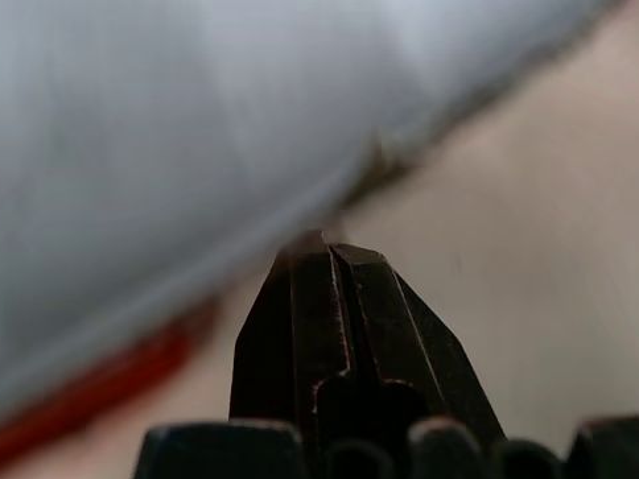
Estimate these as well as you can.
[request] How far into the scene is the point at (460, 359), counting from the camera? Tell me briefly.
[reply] Estimated at 7.0 cm.
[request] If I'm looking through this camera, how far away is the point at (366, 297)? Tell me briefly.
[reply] I'd estimate 7.6 cm.
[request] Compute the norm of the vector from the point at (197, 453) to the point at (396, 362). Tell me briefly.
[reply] roughly 2.7 cm
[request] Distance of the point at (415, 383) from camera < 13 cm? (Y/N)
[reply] Y
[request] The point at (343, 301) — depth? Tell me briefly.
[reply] That's 7.7 cm.
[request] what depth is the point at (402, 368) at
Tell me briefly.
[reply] Estimated at 6.7 cm.
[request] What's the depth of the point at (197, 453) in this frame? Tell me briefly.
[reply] I'd estimate 5.5 cm.
